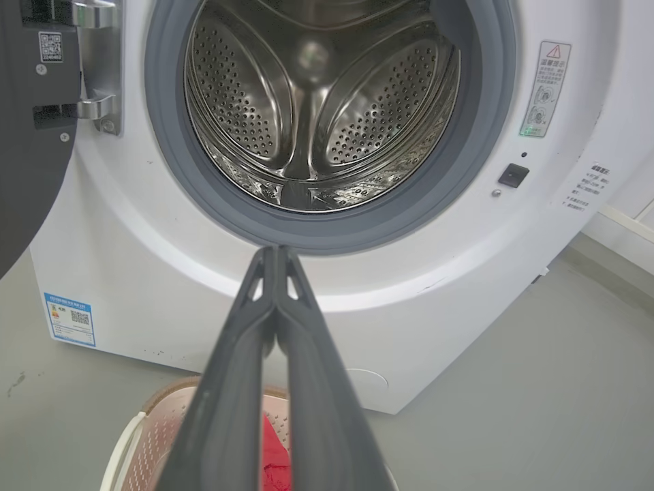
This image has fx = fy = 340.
Q1. How far does the camera sit from the spot at (326, 33), in metres? Roughly is fine. Reply in plain English.
A1. About 0.63m.

Q2. How far is the spot at (326, 33) located from the spot at (486, 72), in metres? Roughly is fine. Reply in plain English.
A2. Straight line: 0.44m.

Q3. how far away is the spot at (101, 83) from the camera in this shot
Use metres. Roughly is fine. Reply in plain English.
A3. About 0.28m from the camera.

Q4. How far from the camera would you say the spot at (99, 170) is, in metres? Roughly is fine. Reply in plain English.
A4. Roughly 0.33m from the viewpoint.

Q5. Camera-to-spot at (486, 72) range, in metres? Roughly is fine. Reply in plain English.
A5. 0.30m or so.

Q6. How far are the spot at (591, 110) and the spot at (99, 170) from each other, in metres? Roughly is fine. Reply in plain English.
A6. About 0.48m, straight-line.

Q7. Check whether the distance from the camera to the spot at (640, 37) exceeds 0.5m. True or false?
A7. false

Q8. Depth reading at the spot at (341, 309), in metres? Roughly is fine. Reply in plain English.
A8. 0.45m or so.

